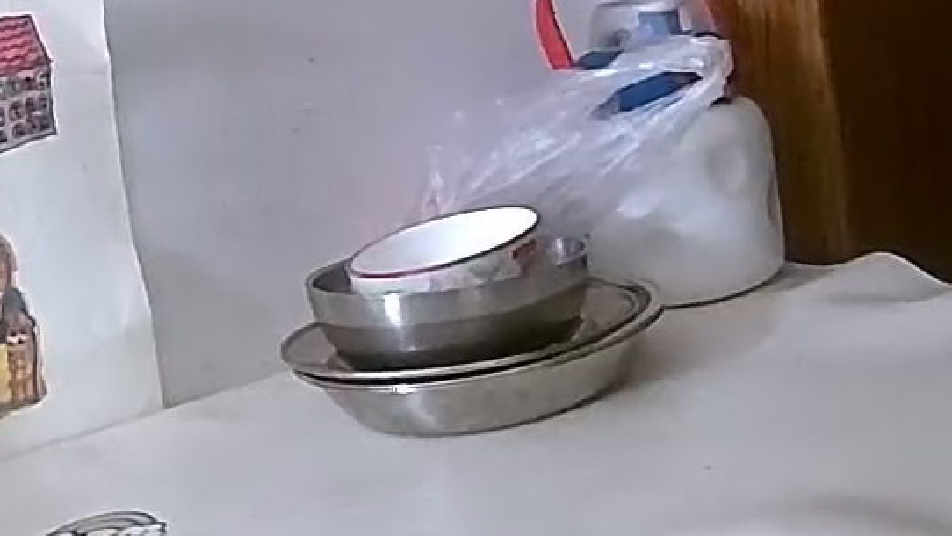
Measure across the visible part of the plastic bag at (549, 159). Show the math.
Physical size ~ 14.9 cm
Edge pixels: (420, 200), (706, 110)
Size in pixels = sqrt((706 - 420)**2 + (200 - 110)**2) = 300 px
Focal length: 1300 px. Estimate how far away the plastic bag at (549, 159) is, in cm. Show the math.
Depth = focal length * physical size / size in pixels = 1300 * 14.9 / 300 = 64.6 cm
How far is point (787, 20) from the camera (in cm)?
69.9
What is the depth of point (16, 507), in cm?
52.4
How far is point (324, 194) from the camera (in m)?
0.683
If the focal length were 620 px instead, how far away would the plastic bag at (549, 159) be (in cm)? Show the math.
Depth = focal length * physical size / size in pixels = 620 * 14.9 / 300 = 30.8 cm
